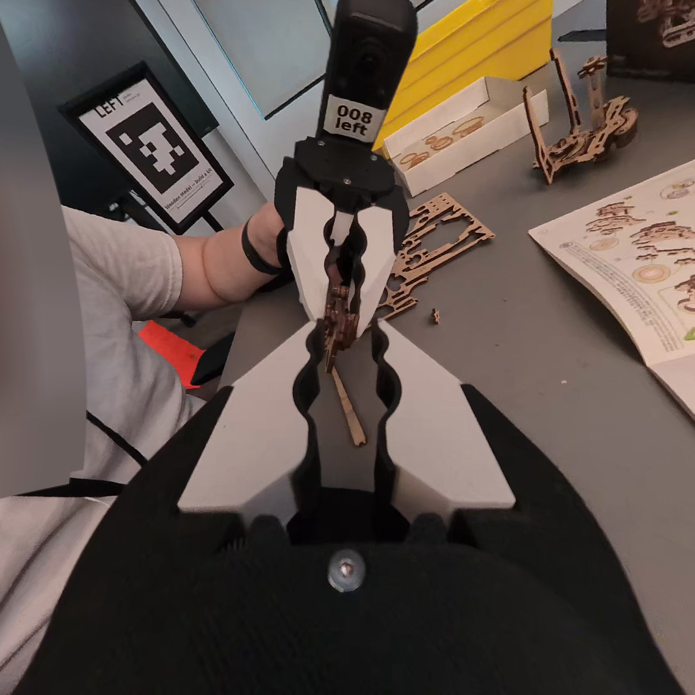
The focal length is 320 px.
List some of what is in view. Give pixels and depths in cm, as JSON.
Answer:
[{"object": "open instruction booklet", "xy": [649, 273], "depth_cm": 17.2}, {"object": "laser-cut wooden sheet", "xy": [436, 240], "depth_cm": 32.2}, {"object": "wooden assembly", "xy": [339, 318], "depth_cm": 15.7}]

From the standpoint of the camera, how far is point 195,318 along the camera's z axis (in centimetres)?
266.5

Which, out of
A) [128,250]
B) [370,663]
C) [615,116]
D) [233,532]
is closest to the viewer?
[370,663]

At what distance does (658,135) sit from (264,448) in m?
0.39

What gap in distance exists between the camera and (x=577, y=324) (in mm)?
191

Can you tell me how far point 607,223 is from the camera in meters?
0.22

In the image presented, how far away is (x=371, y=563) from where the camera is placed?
5.1 cm

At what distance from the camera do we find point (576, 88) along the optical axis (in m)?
0.38

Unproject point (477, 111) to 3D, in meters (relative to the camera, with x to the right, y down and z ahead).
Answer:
(0.200, -0.363, 0.490)

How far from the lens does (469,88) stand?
0.48 m

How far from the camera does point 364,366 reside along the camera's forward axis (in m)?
0.26

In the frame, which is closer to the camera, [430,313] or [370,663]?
[370,663]

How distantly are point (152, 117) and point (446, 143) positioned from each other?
2.456ft

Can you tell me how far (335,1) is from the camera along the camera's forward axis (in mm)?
2130

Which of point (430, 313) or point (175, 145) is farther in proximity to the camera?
point (175, 145)

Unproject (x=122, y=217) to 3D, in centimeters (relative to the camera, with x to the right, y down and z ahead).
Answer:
(-110.8, -64.0, 158.6)

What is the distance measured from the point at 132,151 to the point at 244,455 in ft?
3.19

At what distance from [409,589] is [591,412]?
0.519 feet
